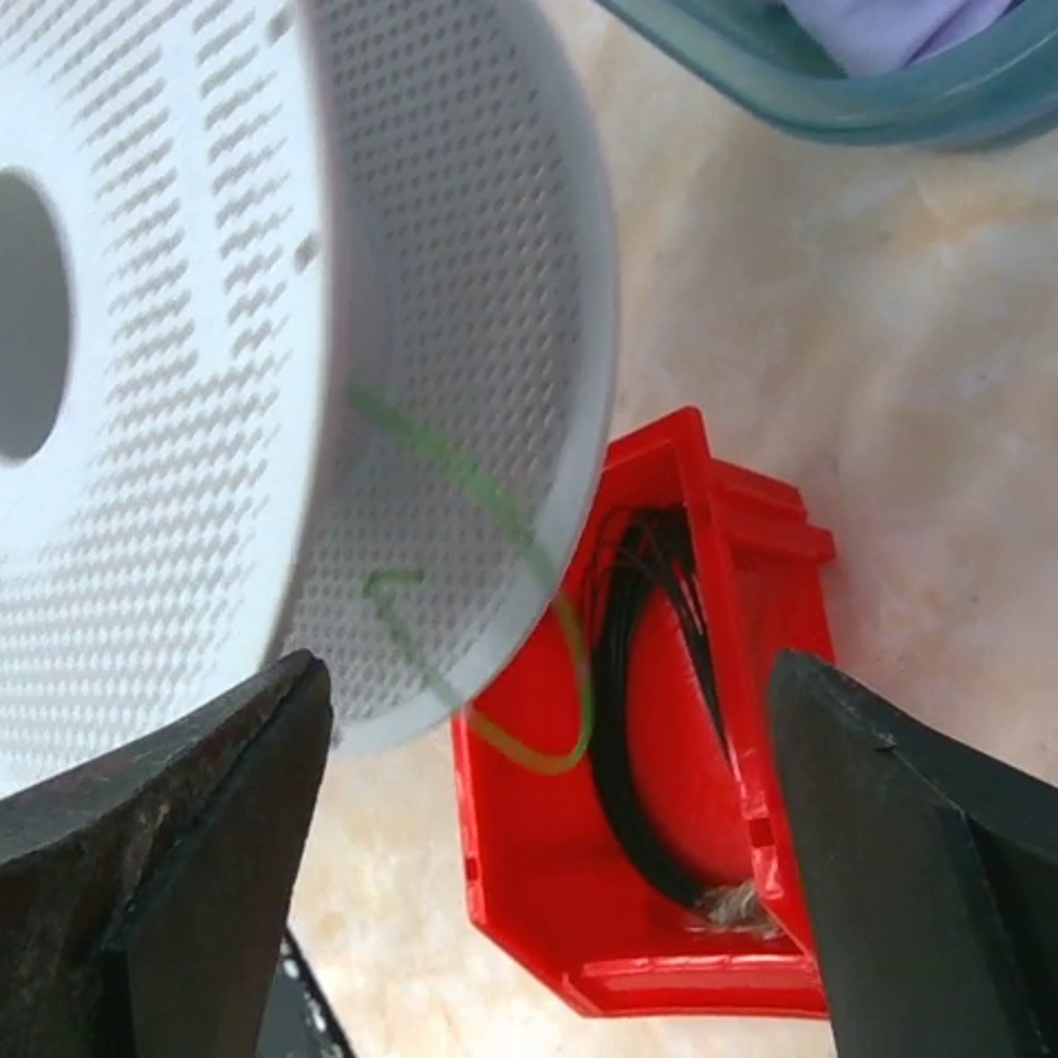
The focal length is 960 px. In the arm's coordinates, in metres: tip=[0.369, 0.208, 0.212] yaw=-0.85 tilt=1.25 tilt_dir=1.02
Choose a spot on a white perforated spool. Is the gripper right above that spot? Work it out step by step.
White perforated spool: at (311, 166)
Where the gripper would land: (975, 728)
Error right in the picture ≈ 0.008 m (measured parallel to the ground, though from here the point appears left of the landing spot)
Error up in the picture ≈ 0.057 m
Picture right, in the arm's axes = (cos(yaw), sin(yaw)) = (cos(-0.85), sin(-0.85)) = (0.660, -0.751)
Picture up, in the arm's axes = (-sin(yaw), cos(yaw)) = (0.751, 0.660)
Move = error right * picture right + error up * picture up = 0.008 * (0.660, -0.751) + 0.057 * (0.751, 0.660) = (0.048, 0.032) m
Goal = tip + move = (0.369, 0.208) + (0.048, 0.032) = (0.417, 0.240) m
Distance to move = sqrt(0.048^2 + 0.032^2) = 0.058 m
Lined up (within 0.02 m)? 0.058 >= 0.02, so no
